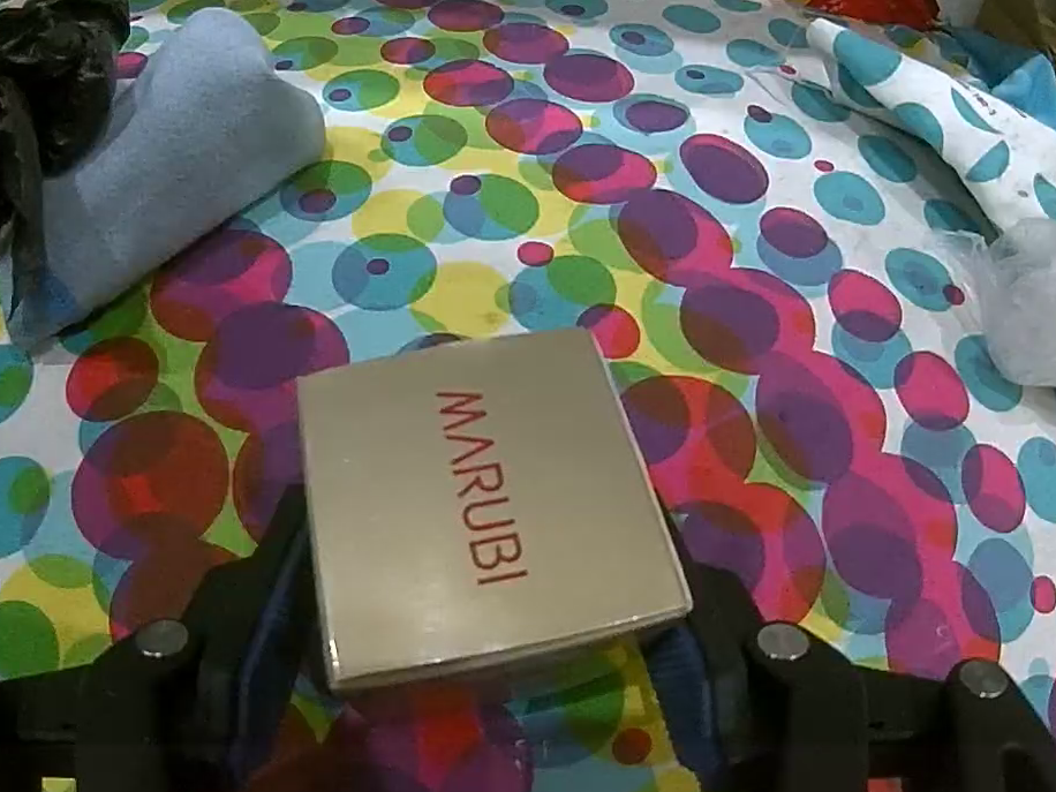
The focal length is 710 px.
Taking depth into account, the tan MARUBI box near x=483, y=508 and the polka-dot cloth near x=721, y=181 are 14cm apart.
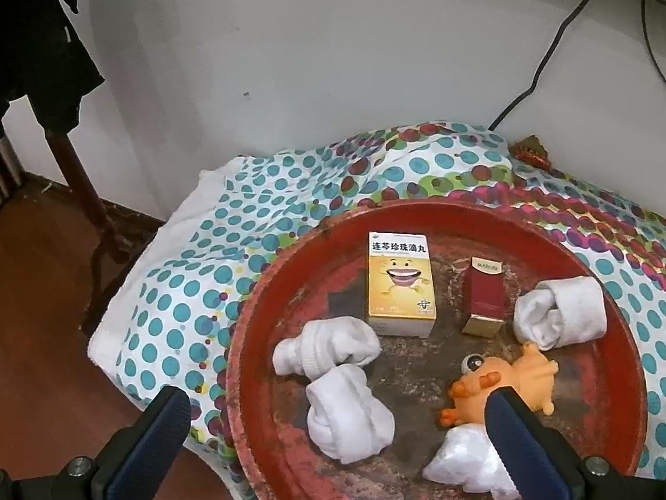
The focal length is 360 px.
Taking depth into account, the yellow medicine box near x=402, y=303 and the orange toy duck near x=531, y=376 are 11cm apart.
